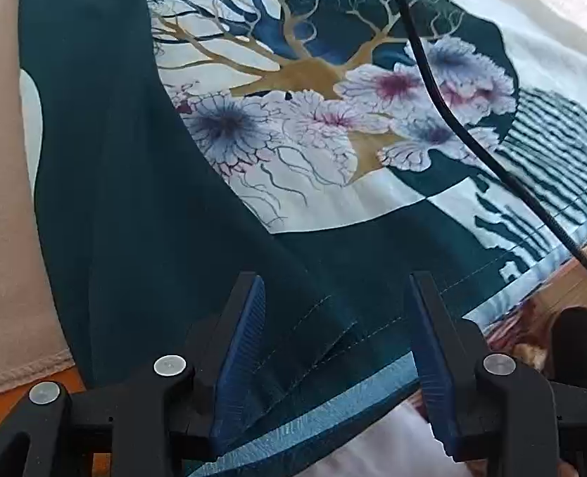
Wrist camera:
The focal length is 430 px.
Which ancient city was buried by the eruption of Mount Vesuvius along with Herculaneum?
Pompeii
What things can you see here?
There's dark teal fabric with a tree and flower print, some plain beige fabric, a black cable, and a black two-fingered gripper.
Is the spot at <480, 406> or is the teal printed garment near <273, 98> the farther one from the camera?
The teal printed garment near <273, 98>
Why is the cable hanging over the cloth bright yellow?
It isn't yellow; it's black.
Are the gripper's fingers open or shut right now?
The gripper is open, with a clear gap between its two fingers.
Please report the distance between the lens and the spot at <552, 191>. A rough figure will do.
Around 7 in
